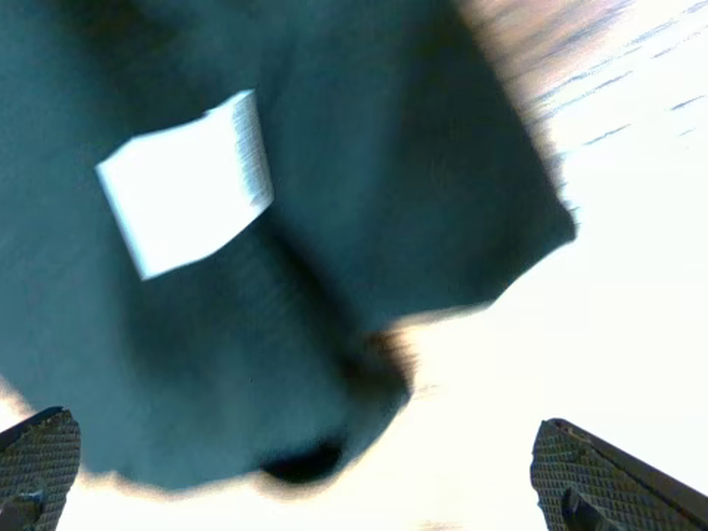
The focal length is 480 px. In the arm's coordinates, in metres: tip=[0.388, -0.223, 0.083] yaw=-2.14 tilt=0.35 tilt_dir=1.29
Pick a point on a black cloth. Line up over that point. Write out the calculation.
Black cloth: pixel (220, 378)
Going straight down, the gripper lands at: (377, 267)
Offset right in the image: about -0.045 m
Offset up in the image: about -0.041 m
Image right, in the arm's axes = (cos(yaw), sin(yaw)) = (cos(-2.14), sin(-2.14)) = (-0.539, -0.842)
Image up, in the arm's axes = (-sin(yaw), cos(yaw)) = (0.842, -0.539)
Move = offset right * image right + offset up * image up = -0.045 * (-0.539, -0.842) + (-0.041) * (0.842, -0.539) = (-0.010, 0.060) m
New position = tip + move = (0.388, -0.223) + (-0.010, 0.060) = (0.378, -0.163) m
Distance to move = sqrt((-0.010)^2 + 0.060^2) = 0.061 m
Lined up to begin with (within 0.02 m)? 0.061 >= 0.02, so no
